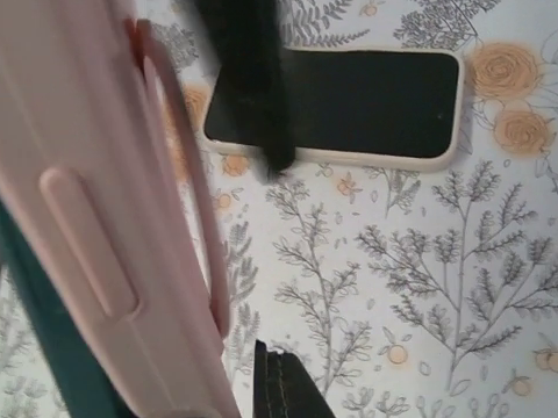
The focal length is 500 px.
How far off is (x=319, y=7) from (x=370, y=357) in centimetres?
23.2

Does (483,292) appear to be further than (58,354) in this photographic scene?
Yes

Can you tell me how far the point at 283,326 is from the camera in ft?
0.888

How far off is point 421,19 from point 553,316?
7.55 inches

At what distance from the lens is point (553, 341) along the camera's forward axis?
0.244 metres

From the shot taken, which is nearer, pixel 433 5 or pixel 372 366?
pixel 372 366

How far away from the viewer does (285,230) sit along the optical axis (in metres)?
0.291

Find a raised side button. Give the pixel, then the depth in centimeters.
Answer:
[88, 239], 5.2 centimeters

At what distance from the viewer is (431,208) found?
27.9 centimetres

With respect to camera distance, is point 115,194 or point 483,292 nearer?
point 115,194

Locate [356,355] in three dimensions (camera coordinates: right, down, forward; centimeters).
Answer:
(3.8, 7.5, 25.8)

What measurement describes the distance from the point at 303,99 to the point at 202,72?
0.086 meters

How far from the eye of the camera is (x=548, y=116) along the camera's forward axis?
28.5 cm

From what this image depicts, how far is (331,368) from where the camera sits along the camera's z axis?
0.848 ft

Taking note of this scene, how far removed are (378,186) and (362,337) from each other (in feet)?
0.278

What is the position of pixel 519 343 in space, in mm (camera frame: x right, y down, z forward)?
(112, 63, 247)

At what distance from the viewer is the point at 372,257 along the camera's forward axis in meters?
0.275

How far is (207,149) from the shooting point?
0.320 m
